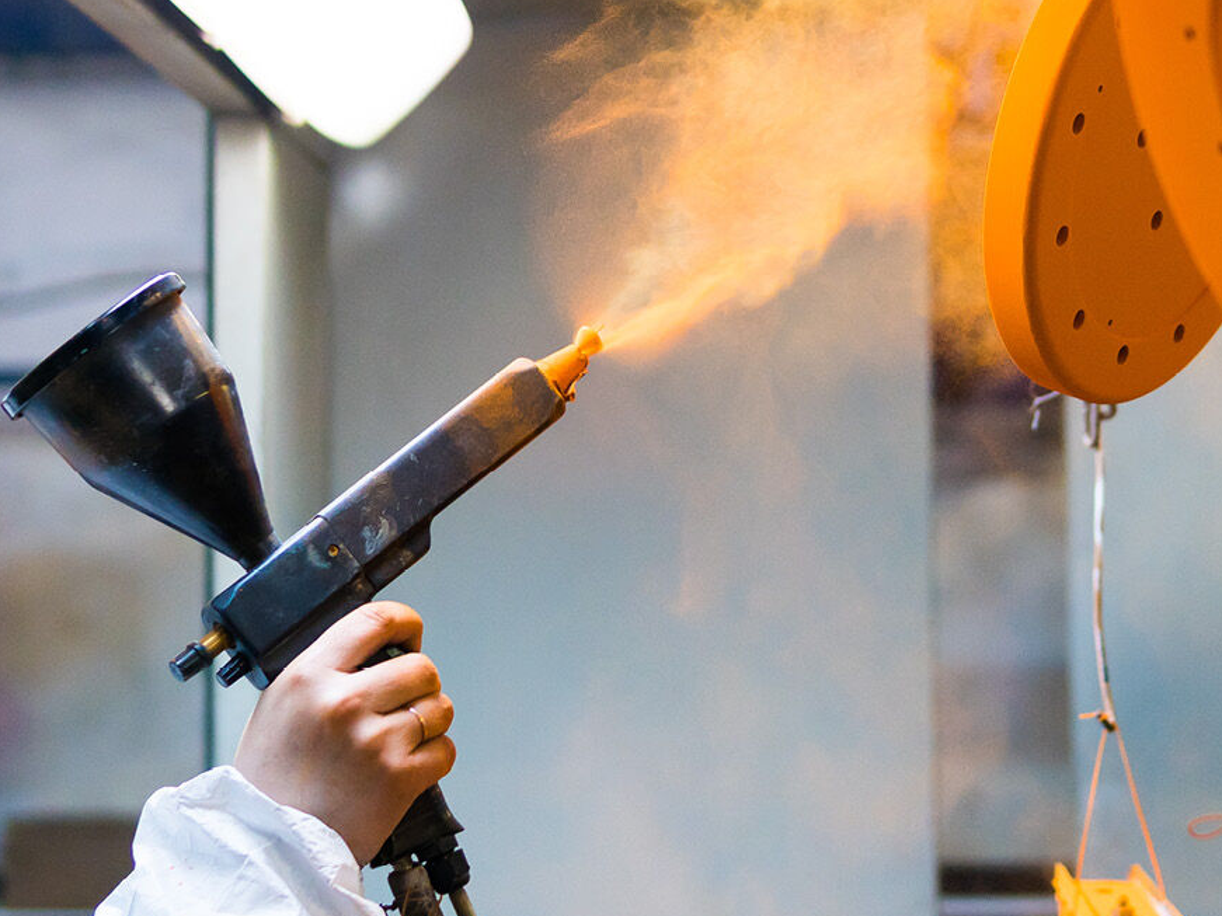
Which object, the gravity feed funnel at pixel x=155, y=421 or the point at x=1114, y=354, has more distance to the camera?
gravity feed funnel at pixel x=155, y=421

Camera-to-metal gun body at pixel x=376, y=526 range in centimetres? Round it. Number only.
47

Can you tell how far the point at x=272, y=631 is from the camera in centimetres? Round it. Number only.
46

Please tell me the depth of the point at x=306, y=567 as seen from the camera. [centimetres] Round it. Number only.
47

